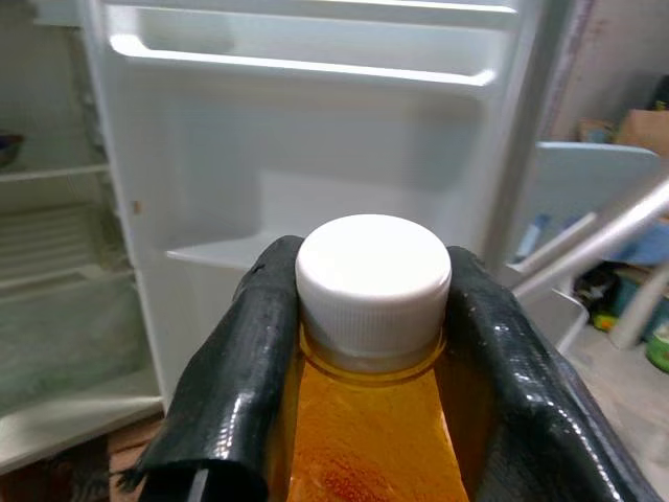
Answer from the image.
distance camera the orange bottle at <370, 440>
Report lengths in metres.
0.083
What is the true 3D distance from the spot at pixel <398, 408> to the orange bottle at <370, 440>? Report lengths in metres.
0.011
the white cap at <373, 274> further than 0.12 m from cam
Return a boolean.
False
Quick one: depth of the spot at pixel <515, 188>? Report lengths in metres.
0.345
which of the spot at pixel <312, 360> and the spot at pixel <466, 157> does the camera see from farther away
spot at pixel <466, 157>
